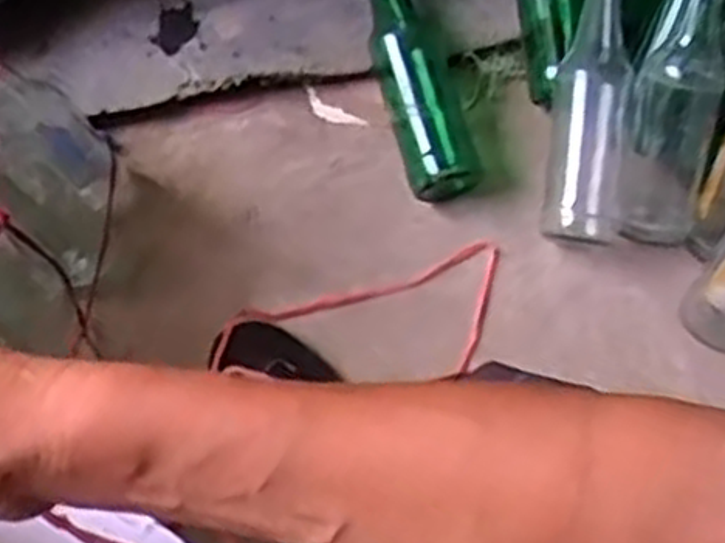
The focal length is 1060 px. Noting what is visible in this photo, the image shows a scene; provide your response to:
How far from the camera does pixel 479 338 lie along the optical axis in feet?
3.021

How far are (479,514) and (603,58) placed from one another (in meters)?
0.652

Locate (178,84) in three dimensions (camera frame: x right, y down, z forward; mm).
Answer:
(-170, -173, 971)

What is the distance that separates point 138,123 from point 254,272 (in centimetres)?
17.9

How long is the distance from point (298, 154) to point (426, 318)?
19.6 centimetres

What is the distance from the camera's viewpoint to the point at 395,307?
916mm

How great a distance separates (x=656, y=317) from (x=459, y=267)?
0.181m

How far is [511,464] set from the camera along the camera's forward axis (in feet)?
1.113

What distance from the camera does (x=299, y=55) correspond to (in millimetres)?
984

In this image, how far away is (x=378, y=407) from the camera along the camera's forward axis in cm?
34.9

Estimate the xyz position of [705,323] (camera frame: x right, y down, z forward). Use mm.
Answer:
(284, 42, 895)

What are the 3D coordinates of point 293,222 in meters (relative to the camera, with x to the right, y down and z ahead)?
(-0.062, -0.044, 0.954)

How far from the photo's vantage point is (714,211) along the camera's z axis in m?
0.948

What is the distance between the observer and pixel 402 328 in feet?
3.015

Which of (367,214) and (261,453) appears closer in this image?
(261,453)

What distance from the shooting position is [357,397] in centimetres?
35.0

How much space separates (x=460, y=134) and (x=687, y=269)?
0.760 ft

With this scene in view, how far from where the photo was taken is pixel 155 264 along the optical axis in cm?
92.7

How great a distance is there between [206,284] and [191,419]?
1.946 ft

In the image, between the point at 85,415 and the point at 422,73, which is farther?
the point at 422,73
